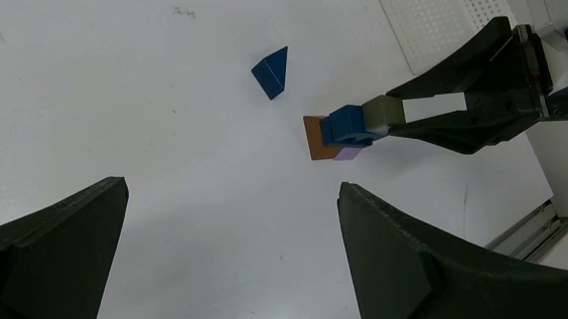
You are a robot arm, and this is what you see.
Q1. L/R offset to the dark blue block @ (269, 71) from the tips?
A1. Approximately 29 millimeters right.

Q2. Test item: indicate whether the small grey block @ (383, 112) is located left or right of the gripper.
A2. Right, as far as I can tell.

Q3. Forward gap along the gripper's axis between gripper tips and the small grey block @ (383, 112)?
A3. 184 millimeters or so.

Q4. Measured only along the gripper's pointing direction, how far away from the fingertips is the dark blue block @ (269, 71)?
A4. That'd be 244 millimeters.

